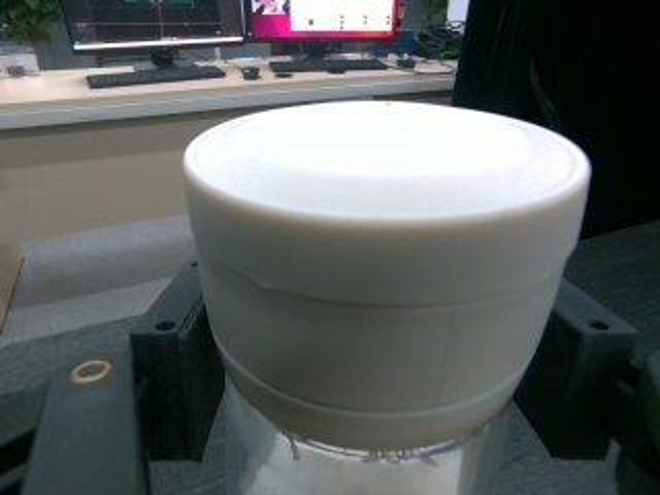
Estimate the camera's range to the point at (617, 260). Answer in cm. Number only.
34.3

Estimate the camera's range to the point at (440, 83). Answer in cm. Number only.
157.8

Estimate the camera's range to the point at (50, 52). Answer in cm. Number only.
329.4

Estimate the camera's range to the point at (89, 174). Answer in cm. Number only.
131.0

Estimate the camera's range to the jar at (386, 279). Answer in cm. Number only.
4.3

Estimate the camera's range to the point at (566, 91). Answer in cm. Number only.
116.0

